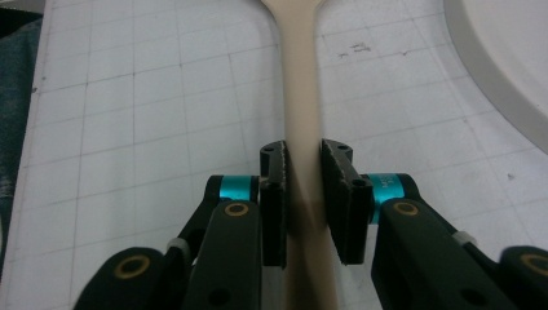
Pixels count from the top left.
> I'm trying to figure out if the point at (402, 227) or the point at (300, 97) is closer to the camera. Which?
The point at (402, 227).
> How much is the distance from the point at (345, 204) to the point at (300, 97)?
5.4 cm.
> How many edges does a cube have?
Twelve edges
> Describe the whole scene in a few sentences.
Two black gripper fingers with teal bands hold a smooth beige handle between them. Beneath is a white surface marked with a grid of thin dark lines. Part of a round white object shows at the upper right, and some dark blue material is at the left edge.
> Is the point at (63, 235) set back farther from the camera than the point at (44, 114)?
Nope.
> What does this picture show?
A black robotic gripper is grasping a beige utensil-like handle over a white surface with grid lines.
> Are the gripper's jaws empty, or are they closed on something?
They are closed on a long beige handle.
